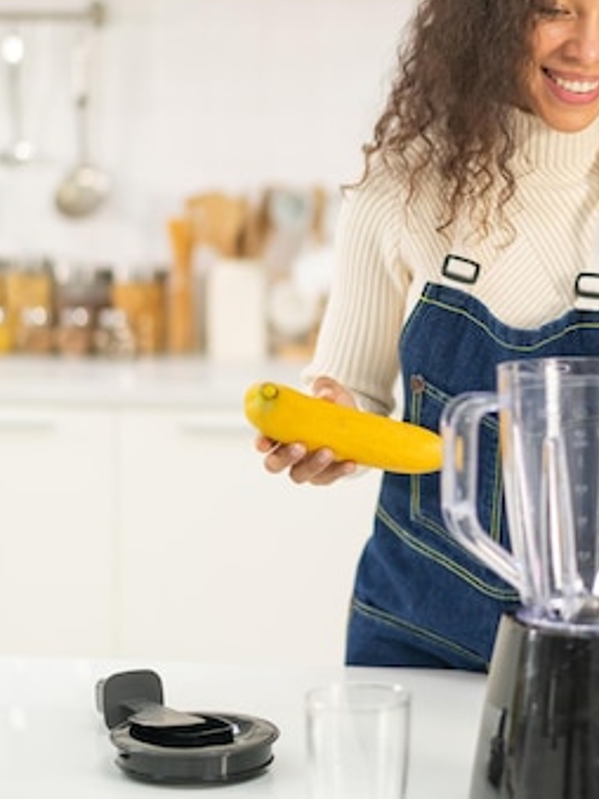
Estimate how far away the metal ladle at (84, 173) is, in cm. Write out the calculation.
Endpoints: (96, 30), (68, 218)
Actual size ≈ 38.7 cm
Size in pixels = √((96 − 68)² + (218 − 30)²) = 190 px
Focal length ≈ 1990 px
Depth = focal length × actual size / size in pixels = 1990 × 38.7 / 190 = 405.3 cm
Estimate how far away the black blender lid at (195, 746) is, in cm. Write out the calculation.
Endpoints: (111, 743), (274, 753)
Actual size ≈ 12.0 cm
Size in pixels = √((274 − 111)² + (753 − 743)²) = 163 px
Depth = focal length × actual size / size in pixels = 1990 × 12.0 / 163 = 146.5 cm
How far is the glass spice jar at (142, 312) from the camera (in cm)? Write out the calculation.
Endpoints: (138, 271), (140, 354)
Actual size ≈ 16.5 cm
Size in pixels = √((140 − 138)² + (354 − 271)²) = 83 px
Depth = focal length × actual size / size in pixels = 1990 × 16.5 / 83 = 395.6 cm
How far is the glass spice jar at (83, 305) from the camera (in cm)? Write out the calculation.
Endpoints: (85, 265), (79, 356)
Actual size ≈ 18.2 cm
Size in pixels = √((85 − 79)² + (356 − 265)²) = 91 px
Depth = focal length × actual size / size in pixels = 1990 × 18.2 / 91 = 398.0 cm
